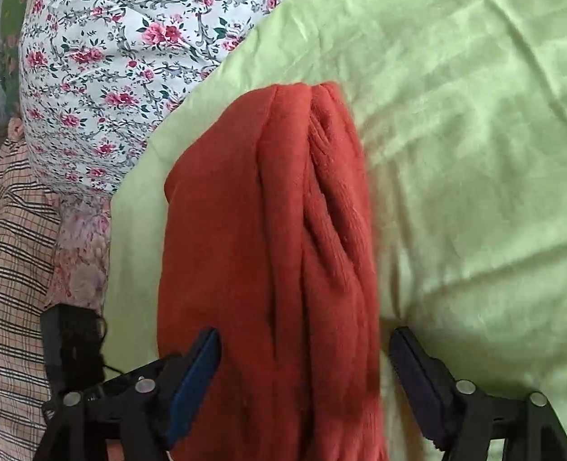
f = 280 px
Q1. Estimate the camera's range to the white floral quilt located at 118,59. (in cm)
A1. 27 cm.

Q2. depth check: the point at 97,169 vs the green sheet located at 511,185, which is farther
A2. The point at 97,169.

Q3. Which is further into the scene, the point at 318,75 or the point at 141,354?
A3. The point at 141,354.

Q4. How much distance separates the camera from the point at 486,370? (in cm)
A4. 7 cm.

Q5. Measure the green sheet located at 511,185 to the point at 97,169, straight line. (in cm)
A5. 69 cm.

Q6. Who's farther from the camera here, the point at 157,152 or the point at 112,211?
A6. The point at 112,211.

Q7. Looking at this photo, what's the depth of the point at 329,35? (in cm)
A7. 18 cm.

